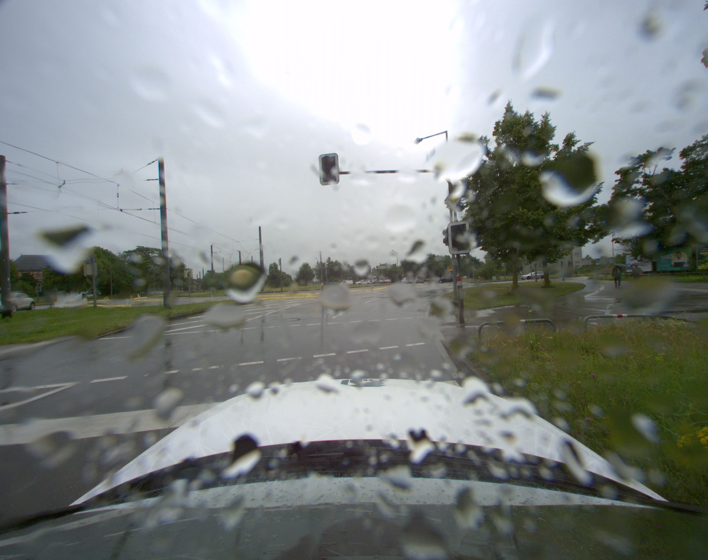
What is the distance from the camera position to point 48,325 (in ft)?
37.0

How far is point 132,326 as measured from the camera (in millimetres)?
8709

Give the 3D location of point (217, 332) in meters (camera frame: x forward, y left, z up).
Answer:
(8.19, 4.36, -1.63)

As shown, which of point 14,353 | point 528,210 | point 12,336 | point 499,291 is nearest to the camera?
point 14,353

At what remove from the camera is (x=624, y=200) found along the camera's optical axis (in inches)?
1406

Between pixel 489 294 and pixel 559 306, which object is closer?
pixel 559 306

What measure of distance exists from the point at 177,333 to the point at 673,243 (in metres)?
48.9

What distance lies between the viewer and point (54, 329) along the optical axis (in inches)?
381

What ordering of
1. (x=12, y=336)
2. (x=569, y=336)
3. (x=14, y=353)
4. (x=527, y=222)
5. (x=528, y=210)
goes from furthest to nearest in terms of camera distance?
(x=528, y=210)
(x=527, y=222)
(x=12, y=336)
(x=14, y=353)
(x=569, y=336)

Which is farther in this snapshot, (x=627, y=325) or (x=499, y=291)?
(x=499, y=291)

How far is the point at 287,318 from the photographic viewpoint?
10.1m

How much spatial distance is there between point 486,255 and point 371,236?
23.0 metres

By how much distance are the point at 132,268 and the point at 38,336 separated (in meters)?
90.1

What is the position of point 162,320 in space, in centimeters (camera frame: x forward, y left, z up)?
(1005, 744, -157)

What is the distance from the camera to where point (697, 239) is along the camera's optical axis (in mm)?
32031

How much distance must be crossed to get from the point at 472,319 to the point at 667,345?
16.1 ft

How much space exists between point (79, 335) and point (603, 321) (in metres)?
13.5

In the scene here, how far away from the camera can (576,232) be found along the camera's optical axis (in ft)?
67.1

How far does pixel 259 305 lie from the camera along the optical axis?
615 inches

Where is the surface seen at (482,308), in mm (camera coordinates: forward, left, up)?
(11645, -5445, -1278)

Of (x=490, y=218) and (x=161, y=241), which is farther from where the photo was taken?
(x=490, y=218)

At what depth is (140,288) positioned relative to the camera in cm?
7954

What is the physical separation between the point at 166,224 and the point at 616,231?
49.1 m
